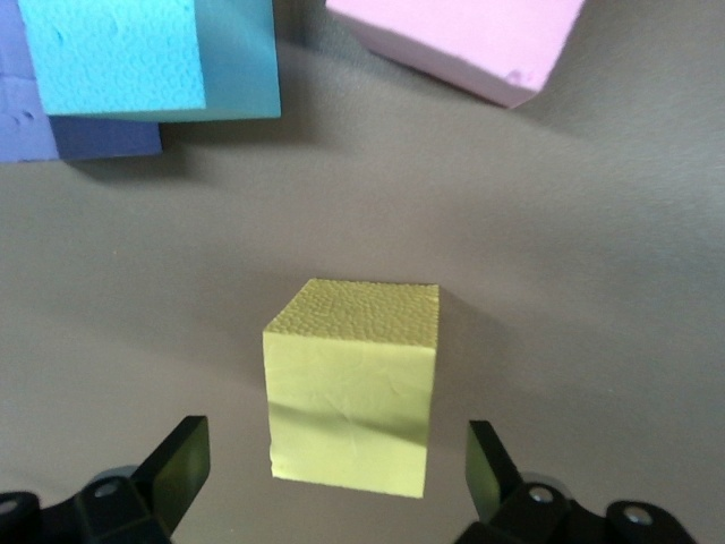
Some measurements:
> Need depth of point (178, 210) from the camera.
0.211 m.
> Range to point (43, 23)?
0.134 m.
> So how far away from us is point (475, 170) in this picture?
0.181 m.
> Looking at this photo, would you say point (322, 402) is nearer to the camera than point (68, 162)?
Yes.
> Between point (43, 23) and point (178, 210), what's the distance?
0.090 m.
